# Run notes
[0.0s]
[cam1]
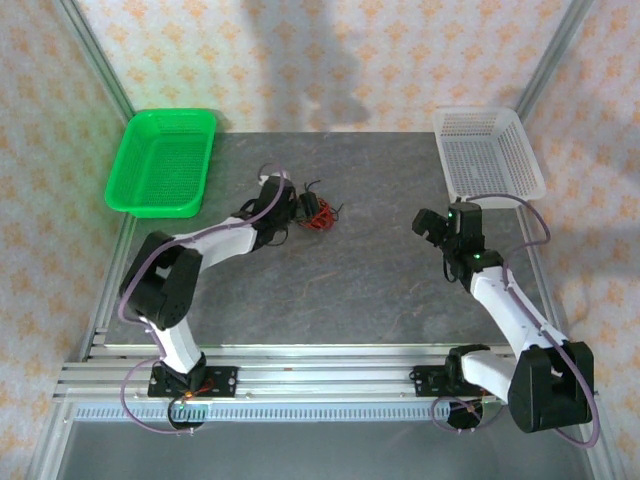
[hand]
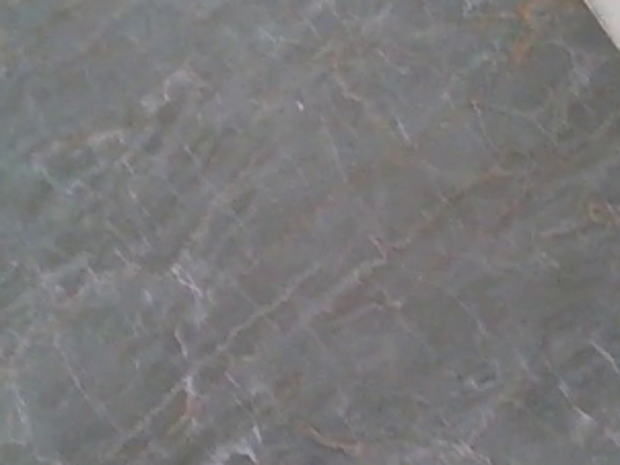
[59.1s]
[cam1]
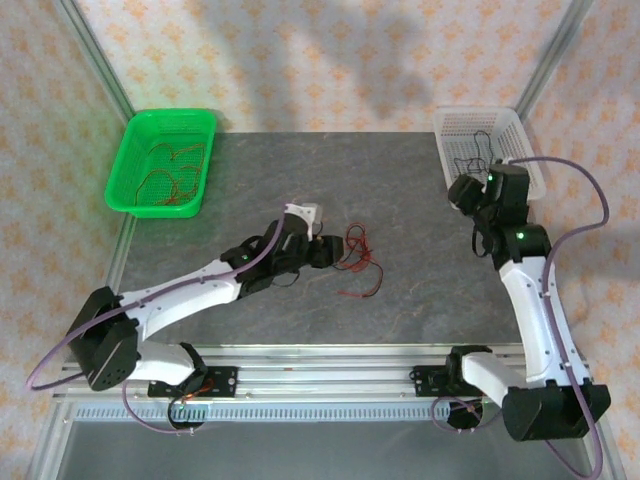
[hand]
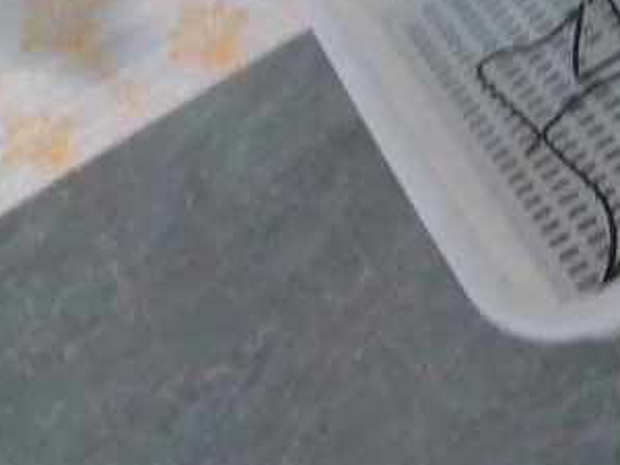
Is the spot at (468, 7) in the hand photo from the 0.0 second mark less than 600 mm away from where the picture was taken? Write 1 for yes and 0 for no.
1
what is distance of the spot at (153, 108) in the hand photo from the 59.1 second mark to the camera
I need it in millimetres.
594 mm, roughly.
